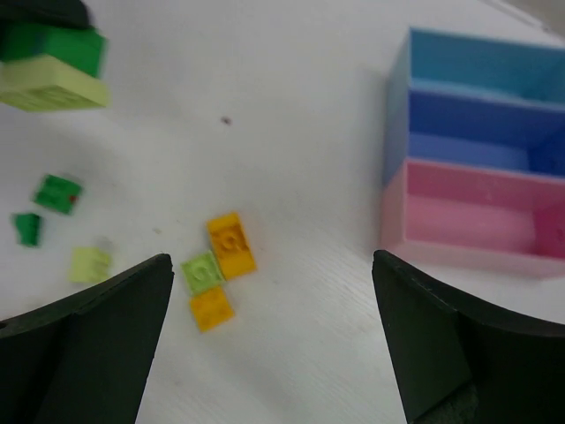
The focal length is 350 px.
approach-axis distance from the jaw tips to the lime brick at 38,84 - 10.4 centimeters
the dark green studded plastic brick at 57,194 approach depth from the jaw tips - 15.3 centimeters
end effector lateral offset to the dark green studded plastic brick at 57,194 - left: 21.7 centimeters
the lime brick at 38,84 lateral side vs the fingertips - left
